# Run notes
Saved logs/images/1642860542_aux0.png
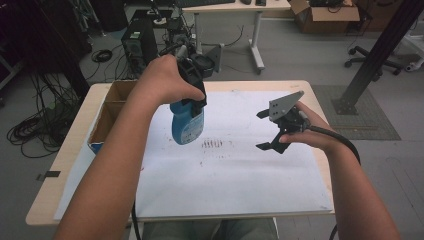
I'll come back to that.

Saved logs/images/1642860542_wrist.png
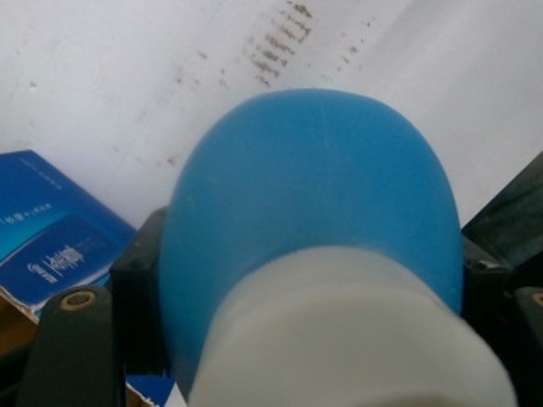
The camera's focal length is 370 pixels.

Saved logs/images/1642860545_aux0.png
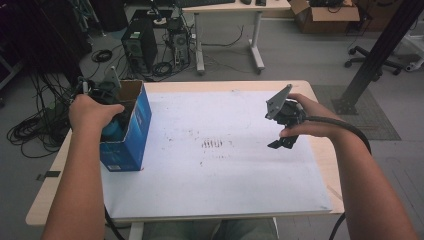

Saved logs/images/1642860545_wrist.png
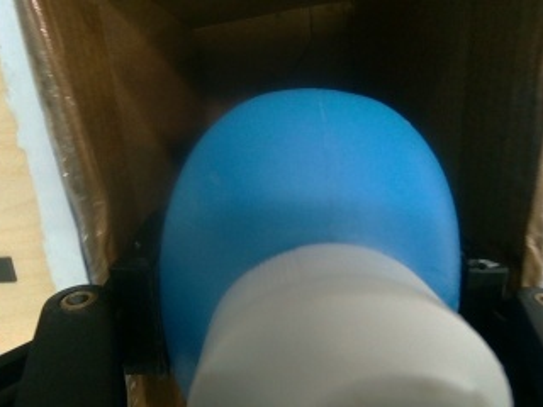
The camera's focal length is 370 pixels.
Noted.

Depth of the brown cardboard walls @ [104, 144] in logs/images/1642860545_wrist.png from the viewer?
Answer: About 83 millimetres
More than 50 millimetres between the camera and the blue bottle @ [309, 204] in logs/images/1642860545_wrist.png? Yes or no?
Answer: Yes
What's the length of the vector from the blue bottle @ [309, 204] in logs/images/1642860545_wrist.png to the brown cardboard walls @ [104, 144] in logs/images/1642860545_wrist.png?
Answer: About 50 millimetres
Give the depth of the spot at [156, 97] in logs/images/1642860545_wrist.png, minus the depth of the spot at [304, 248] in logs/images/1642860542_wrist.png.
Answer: 50 millimetres
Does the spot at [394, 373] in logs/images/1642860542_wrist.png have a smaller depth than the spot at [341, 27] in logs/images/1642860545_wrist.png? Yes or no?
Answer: Yes
